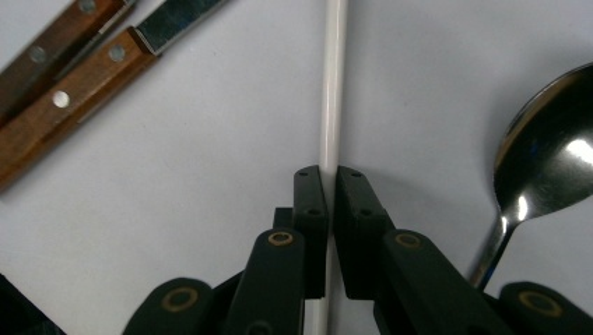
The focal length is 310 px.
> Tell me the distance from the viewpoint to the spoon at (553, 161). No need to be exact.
about 9 cm
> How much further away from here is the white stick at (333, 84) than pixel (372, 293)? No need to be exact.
about 3 cm
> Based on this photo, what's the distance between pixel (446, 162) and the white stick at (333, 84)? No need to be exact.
about 5 cm
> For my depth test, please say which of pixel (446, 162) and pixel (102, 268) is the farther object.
pixel (102, 268)
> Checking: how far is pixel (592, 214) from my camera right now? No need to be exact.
about 10 cm
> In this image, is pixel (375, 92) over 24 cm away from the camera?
no
